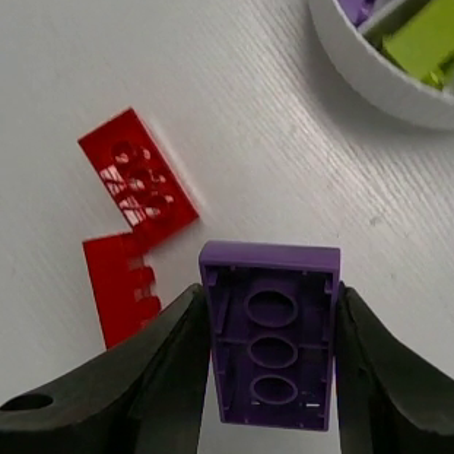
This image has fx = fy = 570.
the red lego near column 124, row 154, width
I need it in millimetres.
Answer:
32 millimetres
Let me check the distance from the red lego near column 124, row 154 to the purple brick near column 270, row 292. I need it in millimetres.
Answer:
174 millimetres
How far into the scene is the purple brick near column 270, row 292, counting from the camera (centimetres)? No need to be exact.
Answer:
14 centimetres
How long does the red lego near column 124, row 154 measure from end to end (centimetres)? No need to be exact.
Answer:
6 centimetres
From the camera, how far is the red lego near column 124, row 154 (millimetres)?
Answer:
283 millimetres
